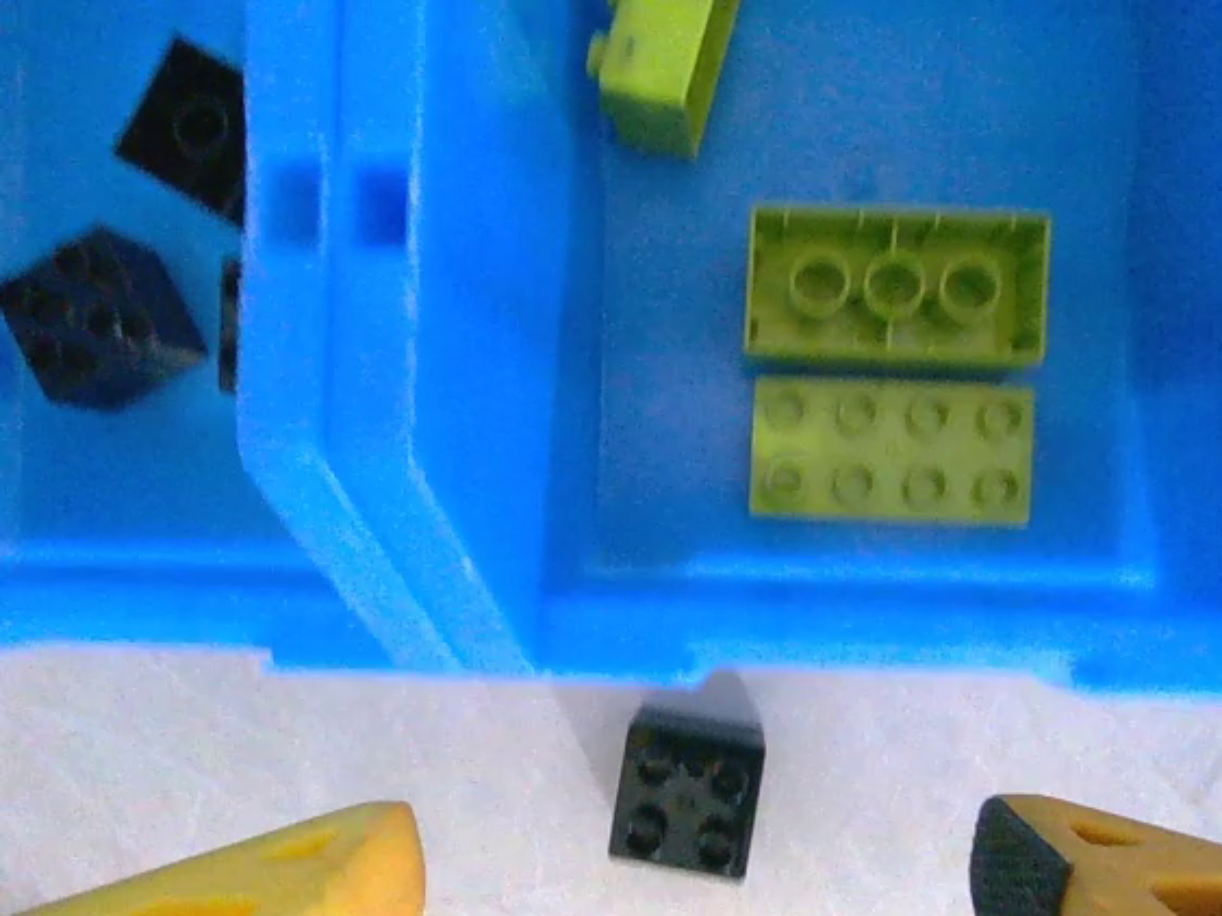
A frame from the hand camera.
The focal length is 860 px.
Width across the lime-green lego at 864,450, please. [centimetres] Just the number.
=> 3.2
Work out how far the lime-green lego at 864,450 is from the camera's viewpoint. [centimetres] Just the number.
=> 19.4
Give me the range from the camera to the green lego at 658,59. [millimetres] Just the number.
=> 180
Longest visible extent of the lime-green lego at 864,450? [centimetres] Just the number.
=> 6.2
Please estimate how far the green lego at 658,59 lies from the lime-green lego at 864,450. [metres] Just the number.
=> 0.095
